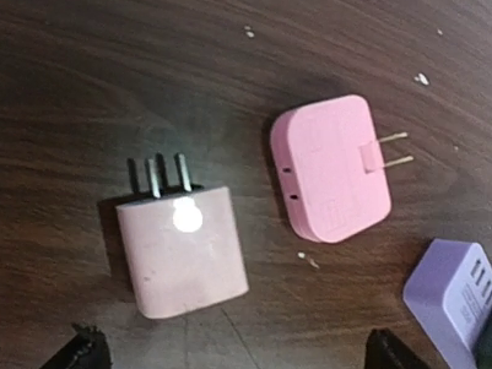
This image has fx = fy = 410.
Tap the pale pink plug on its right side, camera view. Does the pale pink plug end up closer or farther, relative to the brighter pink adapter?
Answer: Farther.
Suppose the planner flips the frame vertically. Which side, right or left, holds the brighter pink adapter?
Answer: Right.
